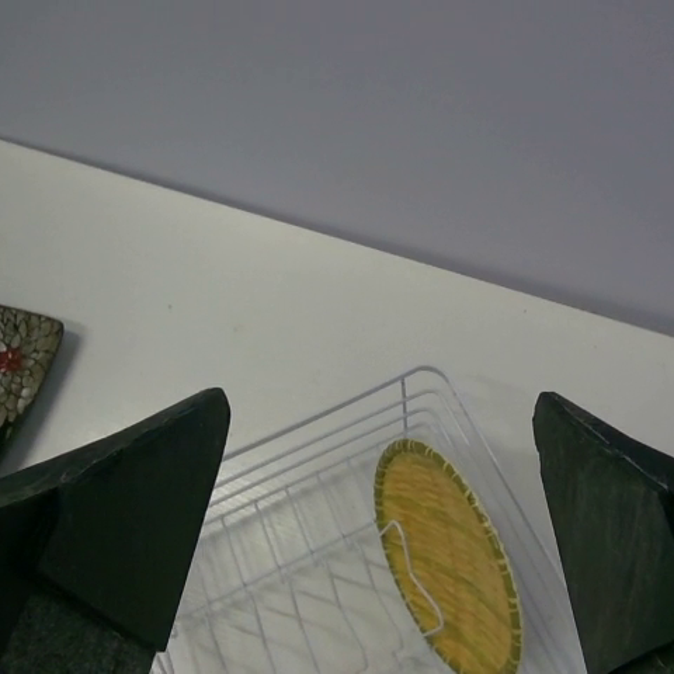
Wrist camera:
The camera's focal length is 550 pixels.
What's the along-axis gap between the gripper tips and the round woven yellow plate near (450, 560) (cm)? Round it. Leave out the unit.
5
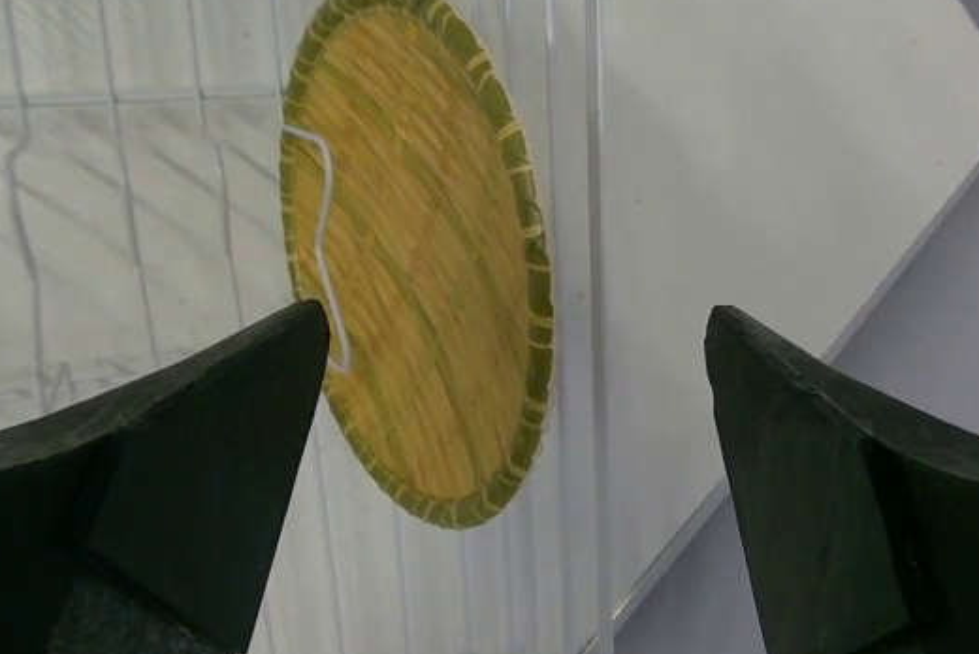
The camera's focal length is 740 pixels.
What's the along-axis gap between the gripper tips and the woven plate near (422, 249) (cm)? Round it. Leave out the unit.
6
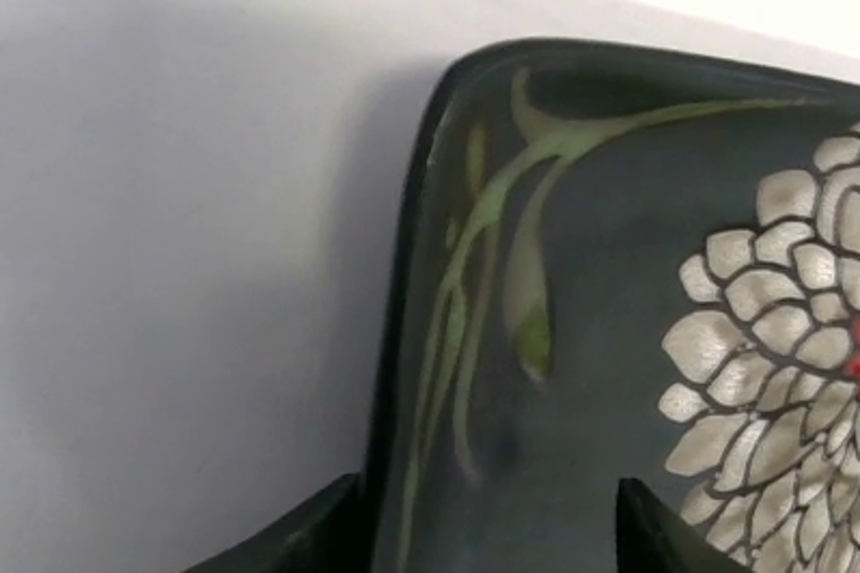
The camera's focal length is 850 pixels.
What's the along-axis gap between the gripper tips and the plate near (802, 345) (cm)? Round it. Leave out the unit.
5
